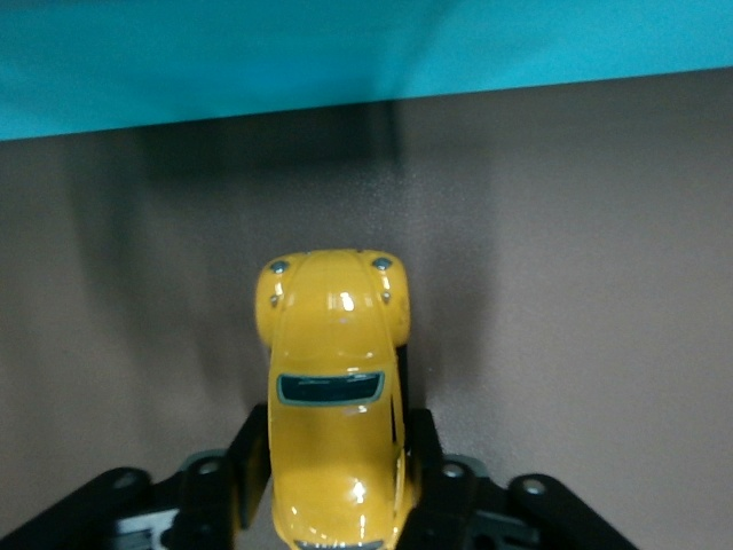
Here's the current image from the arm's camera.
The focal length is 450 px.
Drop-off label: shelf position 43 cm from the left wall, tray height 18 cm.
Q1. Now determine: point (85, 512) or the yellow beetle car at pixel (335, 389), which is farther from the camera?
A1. the yellow beetle car at pixel (335, 389)

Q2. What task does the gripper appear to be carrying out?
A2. It appears to be grasping or placing a toy vehicle.

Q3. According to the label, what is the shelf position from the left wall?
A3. 43 cm

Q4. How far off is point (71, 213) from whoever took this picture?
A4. 15.4 cm

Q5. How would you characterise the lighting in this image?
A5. Dim and uneven, with soft shadows

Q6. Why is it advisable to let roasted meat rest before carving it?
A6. Resting allows the meat to retain more of its juices when it is cut.

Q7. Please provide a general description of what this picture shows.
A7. A glossy yellow toy car is positioned between two black gripper fingers above a plain grey surface, with a bright blue area along the top of the view.

